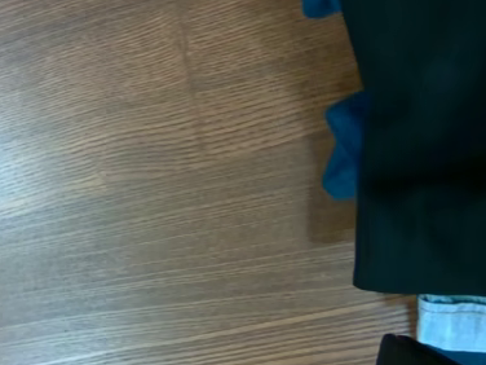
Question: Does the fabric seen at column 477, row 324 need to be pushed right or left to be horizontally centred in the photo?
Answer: left

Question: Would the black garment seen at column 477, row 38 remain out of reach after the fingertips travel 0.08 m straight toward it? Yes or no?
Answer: yes

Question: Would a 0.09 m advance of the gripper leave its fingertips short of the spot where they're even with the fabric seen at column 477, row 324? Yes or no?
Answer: yes

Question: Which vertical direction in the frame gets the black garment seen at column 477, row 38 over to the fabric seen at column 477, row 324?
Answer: down

